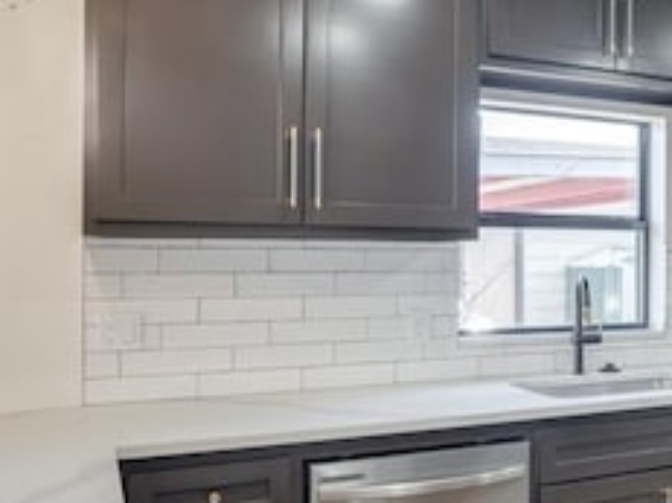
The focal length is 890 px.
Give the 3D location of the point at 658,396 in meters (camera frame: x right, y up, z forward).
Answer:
(1.04, -0.47, 2.74)

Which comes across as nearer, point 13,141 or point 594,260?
point 13,141

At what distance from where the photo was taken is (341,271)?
3.09m

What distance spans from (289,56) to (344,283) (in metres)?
0.79

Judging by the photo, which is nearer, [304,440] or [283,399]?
[304,440]

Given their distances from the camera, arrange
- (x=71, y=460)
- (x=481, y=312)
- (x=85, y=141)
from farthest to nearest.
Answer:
1. (x=481, y=312)
2. (x=85, y=141)
3. (x=71, y=460)

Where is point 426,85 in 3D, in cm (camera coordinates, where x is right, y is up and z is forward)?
(30, 53, 285)

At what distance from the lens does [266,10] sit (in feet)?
8.91

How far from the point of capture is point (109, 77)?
2622 mm

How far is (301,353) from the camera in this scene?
3040 millimetres

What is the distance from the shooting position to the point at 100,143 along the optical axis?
8.62 feet

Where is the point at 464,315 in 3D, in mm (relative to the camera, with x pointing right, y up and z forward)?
(482, -237, 3304)

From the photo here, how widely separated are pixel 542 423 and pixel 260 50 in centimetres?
138

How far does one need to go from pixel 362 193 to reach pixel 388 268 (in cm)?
43

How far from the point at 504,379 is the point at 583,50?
4.00ft

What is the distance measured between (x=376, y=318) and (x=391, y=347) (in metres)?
0.11

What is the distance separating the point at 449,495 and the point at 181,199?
112cm

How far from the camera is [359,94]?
2800 mm

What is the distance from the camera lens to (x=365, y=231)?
283 cm

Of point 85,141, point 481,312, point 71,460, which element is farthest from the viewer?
point 481,312

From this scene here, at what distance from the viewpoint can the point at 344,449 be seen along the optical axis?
2.49 m

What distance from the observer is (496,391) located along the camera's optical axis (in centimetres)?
292

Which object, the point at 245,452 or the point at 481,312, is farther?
the point at 481,312
